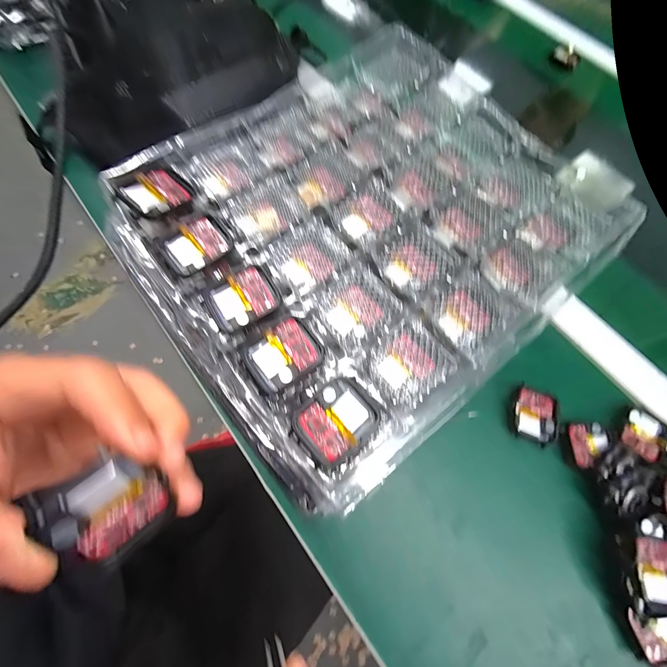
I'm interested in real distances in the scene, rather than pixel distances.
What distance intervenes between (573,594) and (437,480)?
0.115m

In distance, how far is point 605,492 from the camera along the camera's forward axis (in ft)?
0.724

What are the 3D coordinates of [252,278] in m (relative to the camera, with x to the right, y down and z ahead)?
(-0.053, -0.036, 0.194)

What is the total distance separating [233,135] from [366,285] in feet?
0.544

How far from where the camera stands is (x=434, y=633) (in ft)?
0.660

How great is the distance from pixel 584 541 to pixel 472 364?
178mm

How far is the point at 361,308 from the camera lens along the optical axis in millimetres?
197

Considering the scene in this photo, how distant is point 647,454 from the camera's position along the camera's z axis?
0.805 feet

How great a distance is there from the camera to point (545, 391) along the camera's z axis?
25.9 cm

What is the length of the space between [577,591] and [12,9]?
0.815 metres

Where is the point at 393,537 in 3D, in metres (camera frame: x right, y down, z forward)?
(0.046, 0.155, 0.225)

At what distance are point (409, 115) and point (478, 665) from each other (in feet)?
1.356

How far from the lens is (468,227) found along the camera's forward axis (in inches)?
9.38

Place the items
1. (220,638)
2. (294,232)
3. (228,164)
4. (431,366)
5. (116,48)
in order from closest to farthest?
(431,366)
(294,232)
(228,164)
(116,48)
(220,638)

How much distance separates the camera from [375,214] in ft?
0.737

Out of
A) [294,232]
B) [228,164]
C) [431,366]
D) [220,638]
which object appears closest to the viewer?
[431,366]

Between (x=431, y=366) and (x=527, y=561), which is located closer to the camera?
(x=431, y=366)

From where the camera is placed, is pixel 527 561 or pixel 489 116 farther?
pixel 489 116

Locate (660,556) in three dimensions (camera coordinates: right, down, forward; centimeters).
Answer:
(22.5, 15.3, 20.4)

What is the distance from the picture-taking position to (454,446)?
0.252 meters

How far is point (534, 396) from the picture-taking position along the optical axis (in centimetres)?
25.7

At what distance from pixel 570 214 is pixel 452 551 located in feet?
0.888
